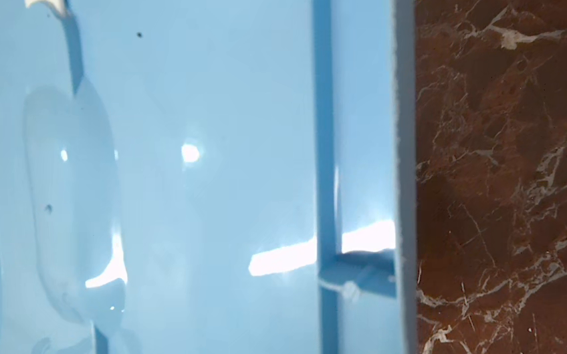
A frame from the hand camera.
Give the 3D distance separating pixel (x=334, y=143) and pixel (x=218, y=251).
about 50 millimeters

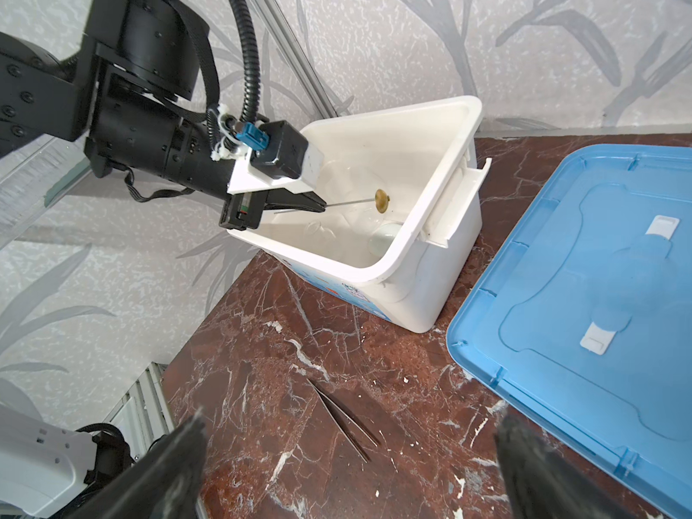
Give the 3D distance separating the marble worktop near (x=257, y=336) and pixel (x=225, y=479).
about 206 millimeters

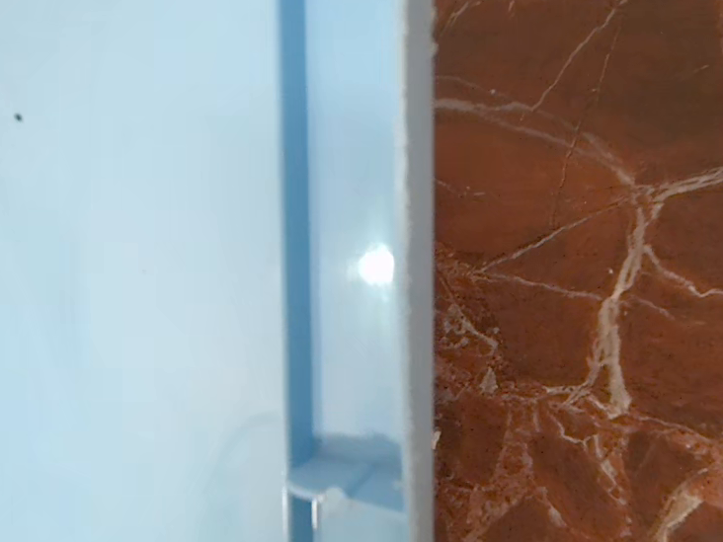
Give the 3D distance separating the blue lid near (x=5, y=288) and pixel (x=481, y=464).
about 177 millimeters

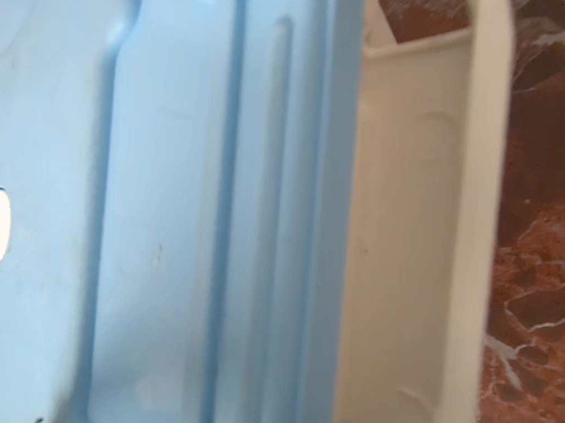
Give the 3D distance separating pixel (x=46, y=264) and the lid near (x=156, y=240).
about 47 millimeters

